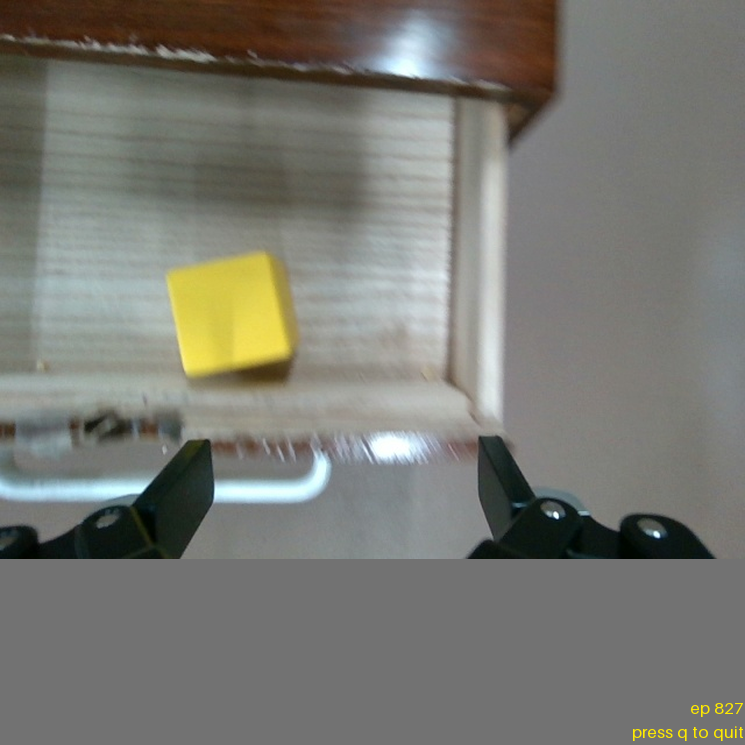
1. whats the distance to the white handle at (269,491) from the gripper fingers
8.7 cm
